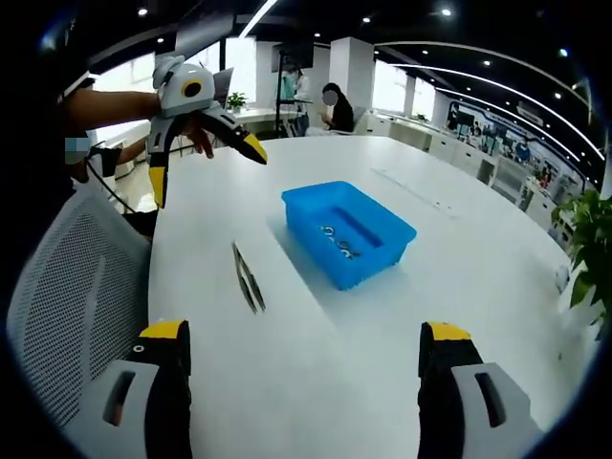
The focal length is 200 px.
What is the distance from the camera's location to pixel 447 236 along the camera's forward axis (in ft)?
1.052

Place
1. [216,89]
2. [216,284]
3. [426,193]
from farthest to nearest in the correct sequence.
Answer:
[216,89] → [426,193] → [216,284]

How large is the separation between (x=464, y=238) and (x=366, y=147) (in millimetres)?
595

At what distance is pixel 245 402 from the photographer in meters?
0.121

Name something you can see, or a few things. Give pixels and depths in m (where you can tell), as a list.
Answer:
- container (378, 264)
- tweezers (246, 278): 0.233 m

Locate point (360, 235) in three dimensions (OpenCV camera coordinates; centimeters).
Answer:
(8.0, 0.3, 30.5)

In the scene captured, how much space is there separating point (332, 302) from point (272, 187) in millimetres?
295

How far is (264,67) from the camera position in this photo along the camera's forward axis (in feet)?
9.663

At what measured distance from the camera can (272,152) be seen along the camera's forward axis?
64.5 cm

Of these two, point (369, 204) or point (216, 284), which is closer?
point (216, 284)

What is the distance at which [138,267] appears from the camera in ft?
0.741

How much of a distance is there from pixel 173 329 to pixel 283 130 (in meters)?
2.522

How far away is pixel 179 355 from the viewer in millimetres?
66

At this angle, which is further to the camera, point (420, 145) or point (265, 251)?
point (420, 145)

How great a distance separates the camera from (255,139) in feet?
0.838

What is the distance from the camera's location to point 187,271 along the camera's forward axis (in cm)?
23.2

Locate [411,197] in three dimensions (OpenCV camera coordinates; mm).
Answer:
(248, -87, 434)

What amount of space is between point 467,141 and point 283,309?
514.5cm
